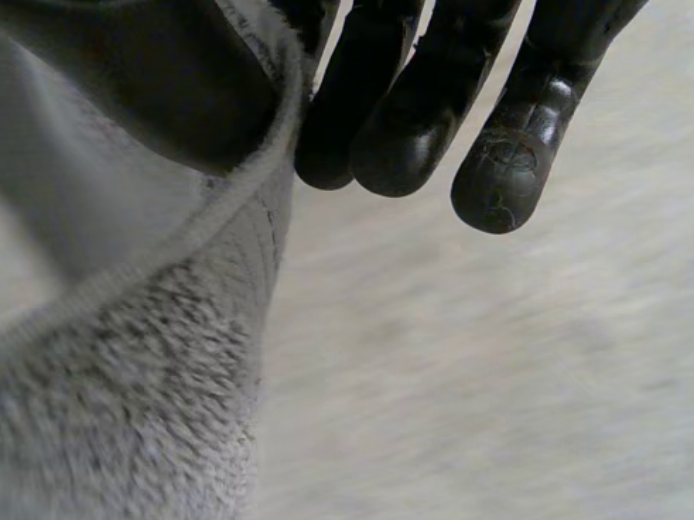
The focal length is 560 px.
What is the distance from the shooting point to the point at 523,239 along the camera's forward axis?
22.95 inches

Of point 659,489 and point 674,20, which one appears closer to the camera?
point 659,489

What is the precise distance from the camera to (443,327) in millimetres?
566

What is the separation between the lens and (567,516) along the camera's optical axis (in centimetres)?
52.3

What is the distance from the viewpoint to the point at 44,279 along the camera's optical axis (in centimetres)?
59.2

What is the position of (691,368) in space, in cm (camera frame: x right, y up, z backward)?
(32.9, -10.3, -54.9)

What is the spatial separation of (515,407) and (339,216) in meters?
0.257

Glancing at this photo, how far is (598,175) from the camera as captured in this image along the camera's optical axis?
1.955 feet

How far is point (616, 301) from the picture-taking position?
0.565 metres

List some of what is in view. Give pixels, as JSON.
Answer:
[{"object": "towel", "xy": [85, 424]}]

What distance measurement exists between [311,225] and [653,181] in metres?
0.361

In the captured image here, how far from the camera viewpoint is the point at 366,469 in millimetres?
539

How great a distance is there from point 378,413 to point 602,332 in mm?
234

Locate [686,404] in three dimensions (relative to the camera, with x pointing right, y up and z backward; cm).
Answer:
(31.8, -13.6, -54.2)

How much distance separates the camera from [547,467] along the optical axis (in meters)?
0.533

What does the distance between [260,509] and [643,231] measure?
1.545ft
